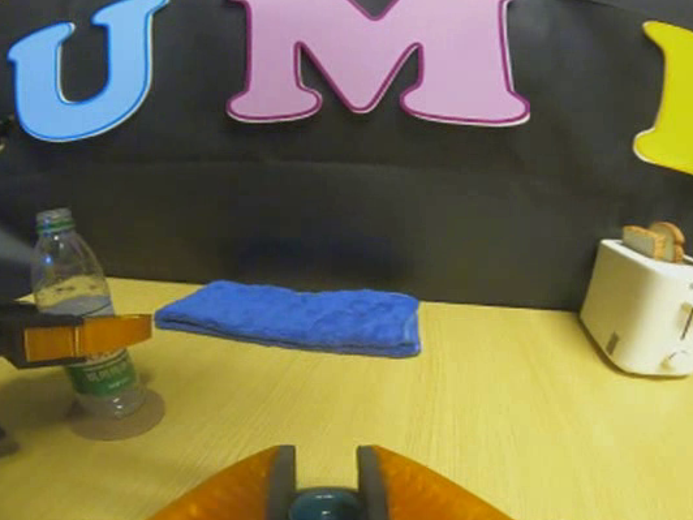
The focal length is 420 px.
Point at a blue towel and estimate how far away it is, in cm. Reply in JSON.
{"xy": [358, 319], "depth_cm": 53.8}
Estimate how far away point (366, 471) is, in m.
0.12
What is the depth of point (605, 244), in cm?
49.2
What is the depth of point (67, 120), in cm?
53.5
